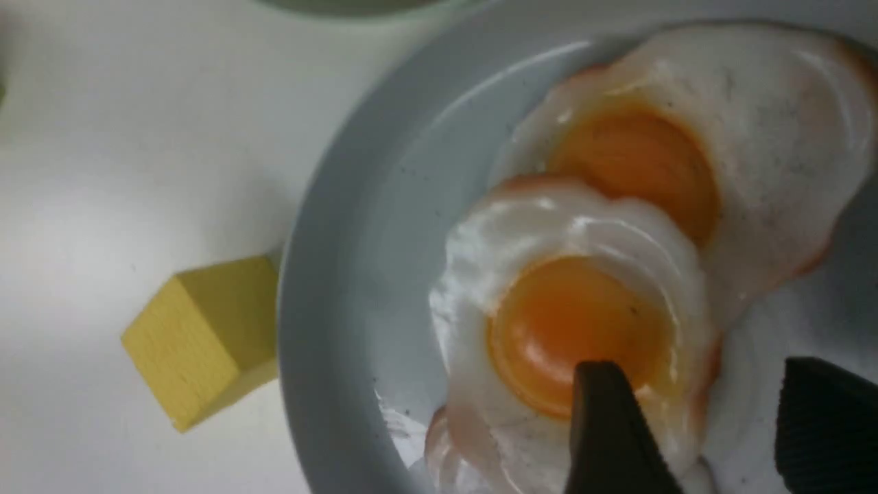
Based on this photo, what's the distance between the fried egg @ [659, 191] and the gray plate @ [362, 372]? It comes to 4.0 inches.
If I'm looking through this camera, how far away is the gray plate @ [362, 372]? That's 7.4 inches.
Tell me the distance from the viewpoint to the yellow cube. It's roughly 6.7 inches from the lens.
